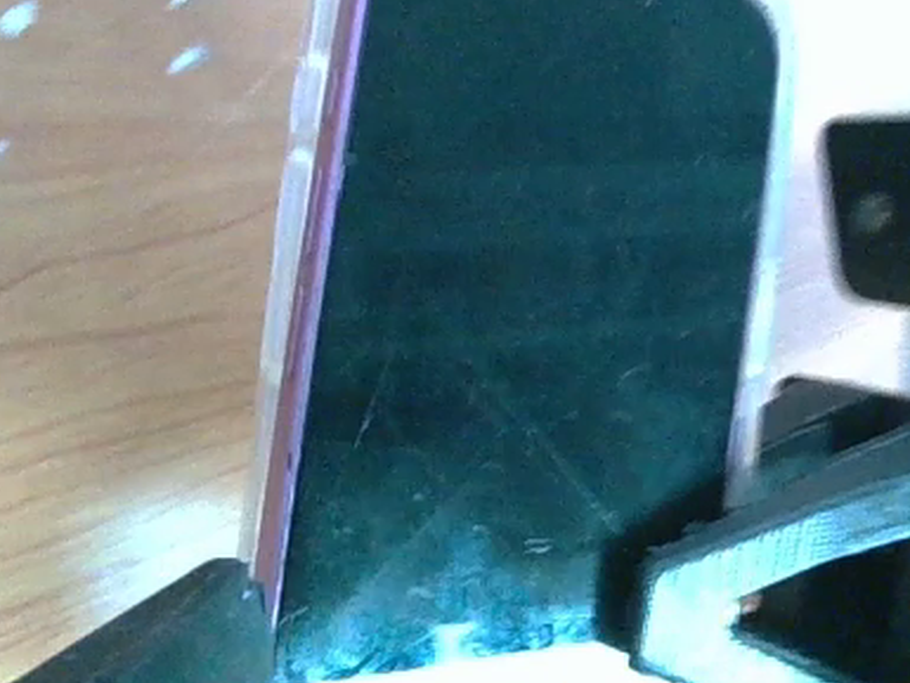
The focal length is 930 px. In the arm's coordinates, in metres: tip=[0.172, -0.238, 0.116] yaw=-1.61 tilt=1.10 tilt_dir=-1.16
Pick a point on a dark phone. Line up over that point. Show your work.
Dark phone: at (523, 386)
Spot straight below the gripper: (369, 561)
Gap right in the picture: about 0.018 m
Gap up in the picture: about 0.020 m
Picture right, in the arm's axes = (cos(yaw), sin(yaw)) = (cos(-1.61), sin(-1.61)) = (-0.039, -0.999)
Picture up, in the arm's axes = (-sin(yaw), cos(yaw)) = (0.999, -0.039)
Move = gap right * picture right + gap up * picture up = 0.018 * (-0.039, -0.999) + 0.020 * (0.999, -0.039) = (0.019, -0.019) m
Goal = tip + move = (0.172, -0.238) + (0.019, -0.019) = (0.191, -0.257) m
Length of the move = sqrt(0.019^2 + (-0.019)^2) = 0.027 m
Lined up to begin with (within 0.02 m)? 0.027 >= 0.02, so no
